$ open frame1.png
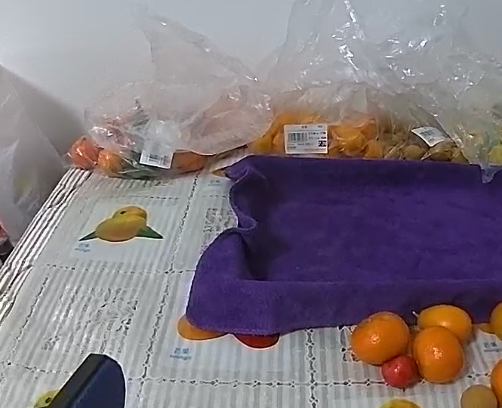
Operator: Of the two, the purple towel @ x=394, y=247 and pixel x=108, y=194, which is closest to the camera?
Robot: purple towel @ x=394, y=247
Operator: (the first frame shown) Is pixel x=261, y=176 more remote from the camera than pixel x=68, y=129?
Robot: no
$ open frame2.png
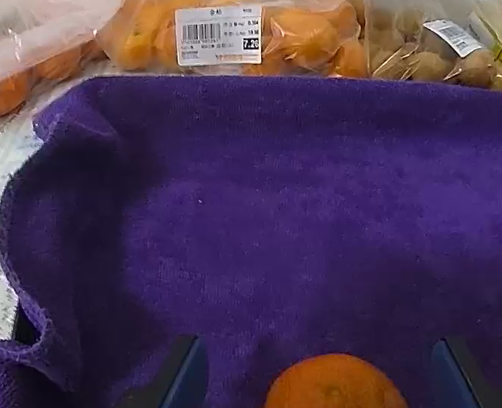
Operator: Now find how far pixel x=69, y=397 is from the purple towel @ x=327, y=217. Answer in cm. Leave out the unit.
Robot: 13.0
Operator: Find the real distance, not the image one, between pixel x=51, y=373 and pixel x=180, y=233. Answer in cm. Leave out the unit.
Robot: 8.8
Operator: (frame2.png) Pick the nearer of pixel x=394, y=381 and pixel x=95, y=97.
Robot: pixel x=394, y=381
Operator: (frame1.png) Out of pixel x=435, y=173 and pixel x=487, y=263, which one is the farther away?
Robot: pixel x=435, y=173
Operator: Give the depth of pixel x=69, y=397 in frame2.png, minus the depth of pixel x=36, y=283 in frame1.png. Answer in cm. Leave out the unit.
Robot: -27.9
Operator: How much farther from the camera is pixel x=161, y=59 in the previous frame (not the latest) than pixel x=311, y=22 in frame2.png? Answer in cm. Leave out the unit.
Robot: 21.0
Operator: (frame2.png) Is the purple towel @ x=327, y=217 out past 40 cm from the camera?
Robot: no
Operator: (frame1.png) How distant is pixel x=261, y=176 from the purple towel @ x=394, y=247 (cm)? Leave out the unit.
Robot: 15.0
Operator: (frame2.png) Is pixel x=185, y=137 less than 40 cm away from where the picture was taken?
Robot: yes
